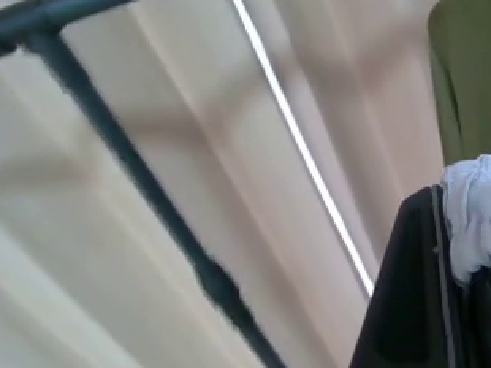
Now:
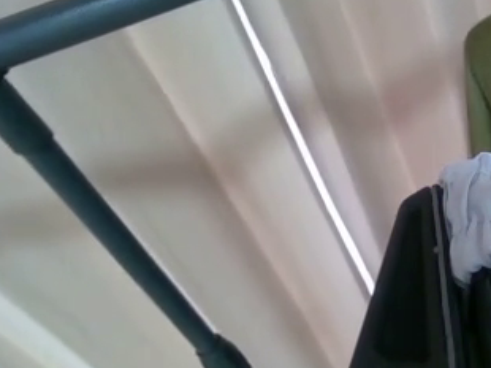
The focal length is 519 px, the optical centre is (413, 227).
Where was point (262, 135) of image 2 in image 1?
[246, 94]
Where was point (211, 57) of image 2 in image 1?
[206, 27]
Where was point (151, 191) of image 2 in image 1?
[153, 142]
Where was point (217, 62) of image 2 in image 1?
[211, 32]
